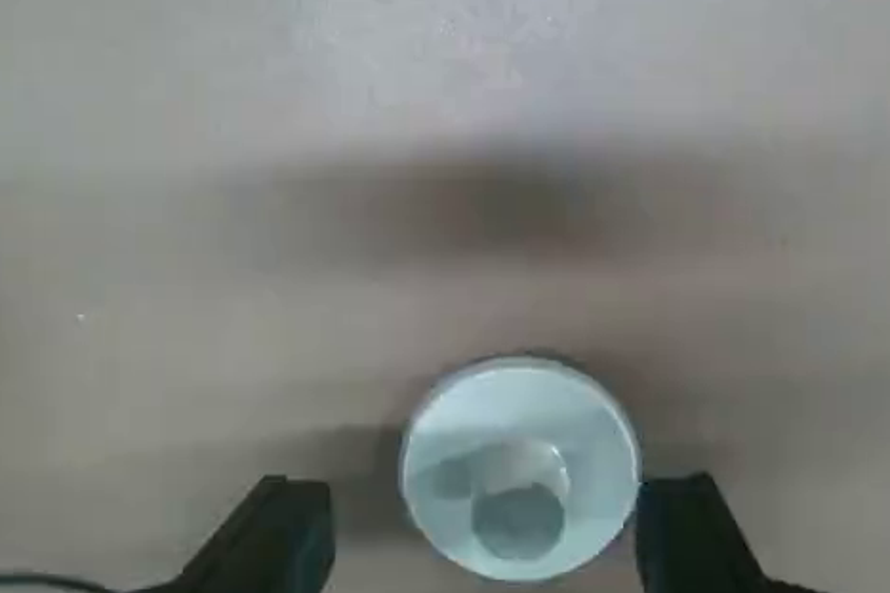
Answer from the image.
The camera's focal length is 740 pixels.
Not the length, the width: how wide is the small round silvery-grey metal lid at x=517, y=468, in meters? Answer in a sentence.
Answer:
A grasp on the small round silvery-grey metal lid at x=517, y=468 requires a jaw opening of about 0.061 meters.
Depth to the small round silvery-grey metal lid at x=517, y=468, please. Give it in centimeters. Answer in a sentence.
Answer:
The small round silvery-grey metal lid at x=517, y=468 sits 18.5 centimeters from the camera.
